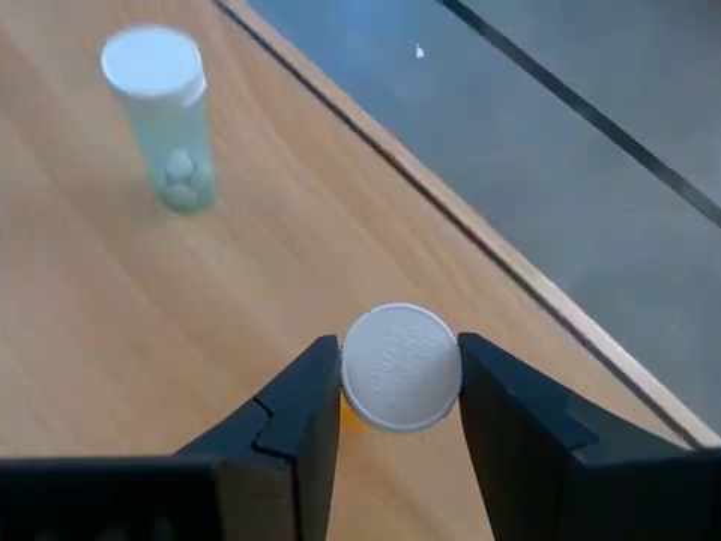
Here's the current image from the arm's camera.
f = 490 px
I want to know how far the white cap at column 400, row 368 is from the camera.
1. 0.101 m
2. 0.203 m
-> 1
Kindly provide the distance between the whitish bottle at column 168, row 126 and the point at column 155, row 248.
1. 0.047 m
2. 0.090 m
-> 1
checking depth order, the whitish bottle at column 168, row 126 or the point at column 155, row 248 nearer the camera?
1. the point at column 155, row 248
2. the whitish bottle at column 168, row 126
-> 2
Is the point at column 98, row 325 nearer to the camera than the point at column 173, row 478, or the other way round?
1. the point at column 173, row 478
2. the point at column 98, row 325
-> 1
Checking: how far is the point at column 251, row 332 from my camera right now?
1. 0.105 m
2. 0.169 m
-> 2
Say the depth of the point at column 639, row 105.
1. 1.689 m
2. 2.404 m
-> 1
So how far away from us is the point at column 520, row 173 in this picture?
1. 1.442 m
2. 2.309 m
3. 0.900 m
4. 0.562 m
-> 1
